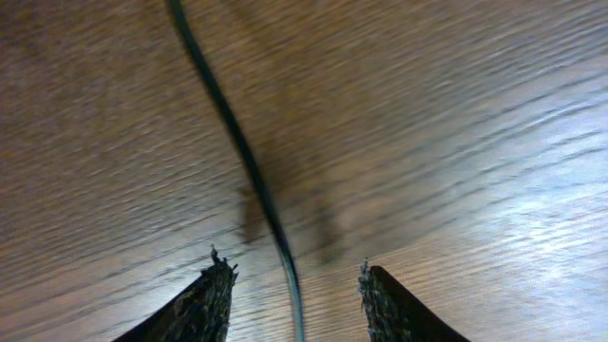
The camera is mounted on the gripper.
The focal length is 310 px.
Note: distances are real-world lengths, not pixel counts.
Prompt: Next, the distance between the spot at 100,162 and the spot at 377,258. A rough figure will do.
Response: 10 centimetres

Prompt: Is the spot at 499,328 more remote from the camera than the spot at 100,162? True or false?
Response: true

Prompt: What distance separates the spot at 499,328 from the spot at 442,298? A rough figure will do.
Response: 3 centimetres

Prompt: Estimate the real-world distance between the spot at 57,217 and the spot at 568,296. A rough figure will do.
Response: 18 centimetres

Prompt: Can you tell how far the spot at 377,258 is from the camera? A rough figure will do.
Response: 11 centimetres

Prompt: Give the depth of the spot at 57,217 relative to the camera. A rough figure will do.
Response: 10 centimetres

Prompt: i need the depth for the spot at 442,298
A rough figure will do.
Response: 11 centimetres

